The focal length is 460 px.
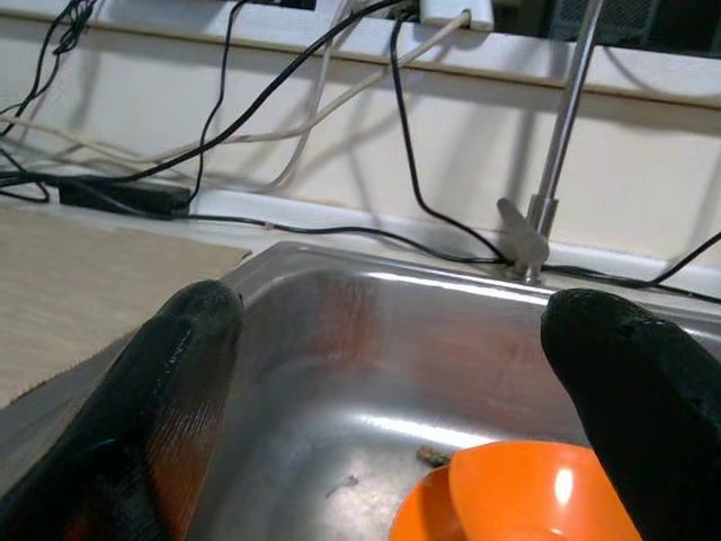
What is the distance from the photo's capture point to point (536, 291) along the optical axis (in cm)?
44.8

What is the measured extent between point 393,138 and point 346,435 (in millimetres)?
330

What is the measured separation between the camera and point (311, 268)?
1.387ft

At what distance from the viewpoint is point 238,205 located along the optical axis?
55.1 centimetres

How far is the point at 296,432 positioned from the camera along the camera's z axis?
1.387 ft

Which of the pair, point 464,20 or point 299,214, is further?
point 299,214

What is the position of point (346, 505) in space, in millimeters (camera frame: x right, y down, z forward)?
(-13, 210, 387)

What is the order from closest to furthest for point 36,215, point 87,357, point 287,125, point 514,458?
point 87,357 < point 514,458 < point 36,215 < point 287,125

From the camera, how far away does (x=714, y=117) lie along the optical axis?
466 millimetres

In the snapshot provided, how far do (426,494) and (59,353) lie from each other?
0.979ft

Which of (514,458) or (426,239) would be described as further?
(426,239)

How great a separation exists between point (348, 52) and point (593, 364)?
46.3 cm

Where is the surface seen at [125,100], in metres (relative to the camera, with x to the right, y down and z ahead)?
(-0.286, -0.197, 0.543)

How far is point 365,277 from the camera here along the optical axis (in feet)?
1.448

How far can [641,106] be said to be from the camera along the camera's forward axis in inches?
18.60

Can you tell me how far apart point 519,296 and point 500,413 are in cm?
12.6

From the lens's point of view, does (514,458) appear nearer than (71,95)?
Yes

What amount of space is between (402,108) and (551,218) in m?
0.186

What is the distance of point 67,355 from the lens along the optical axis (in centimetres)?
21.6

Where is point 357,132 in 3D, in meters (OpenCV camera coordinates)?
(-0.004, -0.152, 0.524)

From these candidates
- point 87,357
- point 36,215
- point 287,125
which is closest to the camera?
point 87,357

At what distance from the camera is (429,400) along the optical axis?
47.4 cm

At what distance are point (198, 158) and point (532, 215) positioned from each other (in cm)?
38.7
